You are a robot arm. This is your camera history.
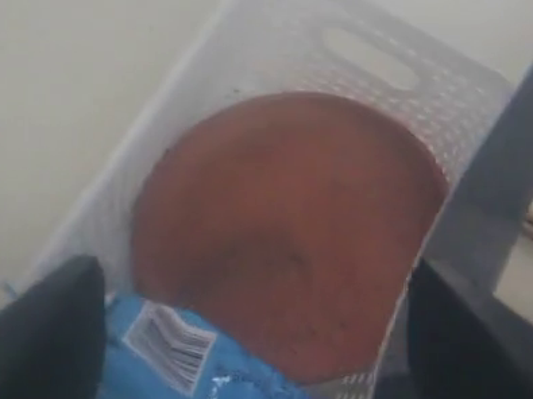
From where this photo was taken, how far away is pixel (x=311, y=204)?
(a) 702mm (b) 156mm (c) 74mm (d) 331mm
(d)
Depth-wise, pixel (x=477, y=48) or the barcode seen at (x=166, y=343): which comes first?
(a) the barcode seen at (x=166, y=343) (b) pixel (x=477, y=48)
(a)
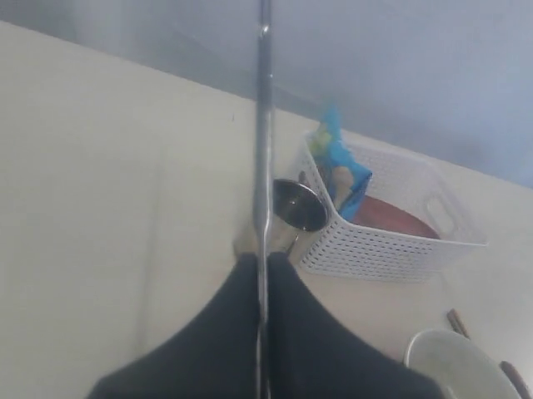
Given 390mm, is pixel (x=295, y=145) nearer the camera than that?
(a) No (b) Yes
(a)
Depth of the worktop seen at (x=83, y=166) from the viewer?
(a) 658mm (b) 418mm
(b)
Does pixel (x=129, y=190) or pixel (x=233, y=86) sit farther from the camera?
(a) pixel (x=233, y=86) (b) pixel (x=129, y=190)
(a)
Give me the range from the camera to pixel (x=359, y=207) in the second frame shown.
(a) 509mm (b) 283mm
(a)
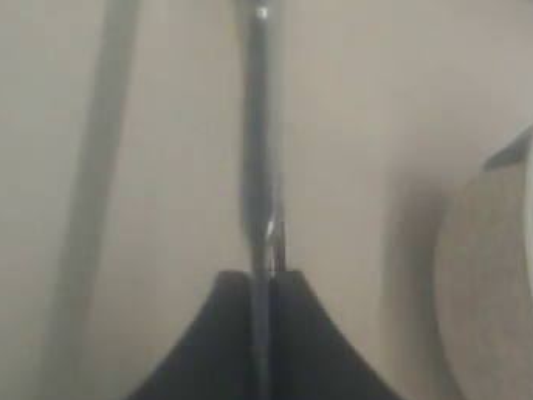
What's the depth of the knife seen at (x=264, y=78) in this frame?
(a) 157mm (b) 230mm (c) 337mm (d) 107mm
(b)
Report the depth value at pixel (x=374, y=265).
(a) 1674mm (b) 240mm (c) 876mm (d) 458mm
(b)
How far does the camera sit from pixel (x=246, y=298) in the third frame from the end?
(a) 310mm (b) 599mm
(a)
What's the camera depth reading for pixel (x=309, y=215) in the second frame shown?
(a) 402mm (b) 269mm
(a)
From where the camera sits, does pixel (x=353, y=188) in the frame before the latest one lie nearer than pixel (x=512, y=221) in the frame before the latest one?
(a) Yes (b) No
(a)
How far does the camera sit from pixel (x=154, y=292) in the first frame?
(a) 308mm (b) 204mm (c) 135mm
(a)
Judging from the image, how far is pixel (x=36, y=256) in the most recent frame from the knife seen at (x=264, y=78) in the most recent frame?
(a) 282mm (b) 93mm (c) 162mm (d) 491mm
(b)
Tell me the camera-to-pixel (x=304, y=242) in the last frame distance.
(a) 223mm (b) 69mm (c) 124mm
(a)
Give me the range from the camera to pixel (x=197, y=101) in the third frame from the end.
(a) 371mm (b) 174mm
(a)
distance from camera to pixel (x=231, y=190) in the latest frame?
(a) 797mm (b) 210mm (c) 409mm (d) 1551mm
(b)
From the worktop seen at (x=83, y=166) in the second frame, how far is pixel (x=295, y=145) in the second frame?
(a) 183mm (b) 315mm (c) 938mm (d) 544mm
(b)
